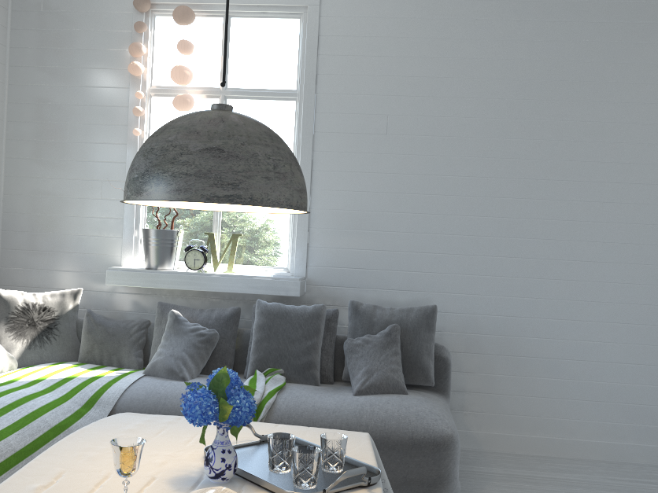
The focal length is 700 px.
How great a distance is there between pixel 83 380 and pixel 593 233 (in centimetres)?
374

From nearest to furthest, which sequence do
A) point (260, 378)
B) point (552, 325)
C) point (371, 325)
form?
point (260, 378), point (371, 325), point (552, 325)

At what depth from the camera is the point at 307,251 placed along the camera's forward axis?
540cm

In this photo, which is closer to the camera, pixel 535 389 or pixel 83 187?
pixel 535 389

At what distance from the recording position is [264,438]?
8.76ft

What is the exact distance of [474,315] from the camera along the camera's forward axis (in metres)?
5.28

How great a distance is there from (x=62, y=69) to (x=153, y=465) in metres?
4.19

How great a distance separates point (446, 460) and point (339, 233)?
6.68 ft

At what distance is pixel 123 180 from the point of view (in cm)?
554

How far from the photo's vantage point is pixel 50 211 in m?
5.60

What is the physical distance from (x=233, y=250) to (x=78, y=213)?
4.35 feet

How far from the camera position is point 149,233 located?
5.26 metres

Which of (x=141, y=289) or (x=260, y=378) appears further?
(x=141, y=289)

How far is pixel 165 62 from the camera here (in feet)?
18.3

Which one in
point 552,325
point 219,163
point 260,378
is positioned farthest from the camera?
point 552,325

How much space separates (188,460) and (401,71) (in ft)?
12.2

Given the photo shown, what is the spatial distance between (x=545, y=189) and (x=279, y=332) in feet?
7.41

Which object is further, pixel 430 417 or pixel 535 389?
pixel 535 389

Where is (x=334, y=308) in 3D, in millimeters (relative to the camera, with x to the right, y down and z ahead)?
(43, 450, 5035)

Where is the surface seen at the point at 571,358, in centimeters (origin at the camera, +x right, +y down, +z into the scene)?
(181, 83, 520)

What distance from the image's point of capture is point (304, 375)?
4675 millimetres

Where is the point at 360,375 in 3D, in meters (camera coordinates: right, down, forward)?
(0.20, 0.84, 4.53)

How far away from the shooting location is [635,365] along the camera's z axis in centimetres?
516
